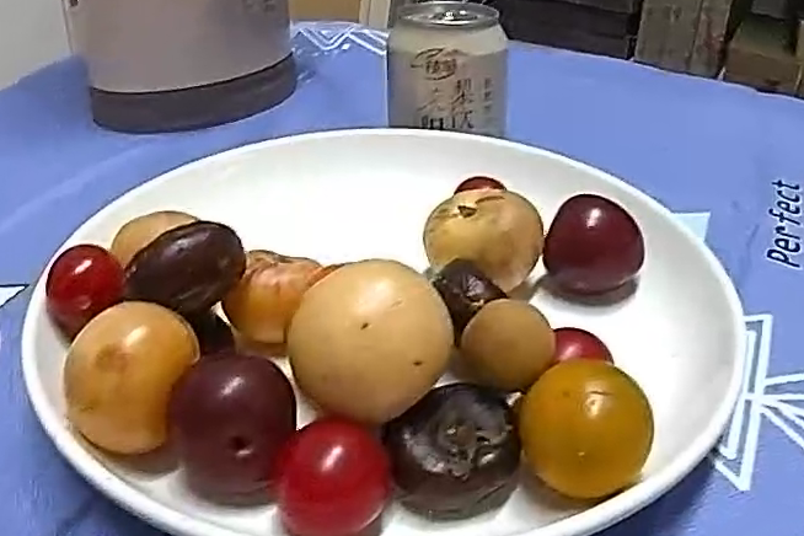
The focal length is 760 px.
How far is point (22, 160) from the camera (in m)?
0.44
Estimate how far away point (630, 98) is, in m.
0.51
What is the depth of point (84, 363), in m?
0.20
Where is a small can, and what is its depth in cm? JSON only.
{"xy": [444, 51], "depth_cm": 35.4}
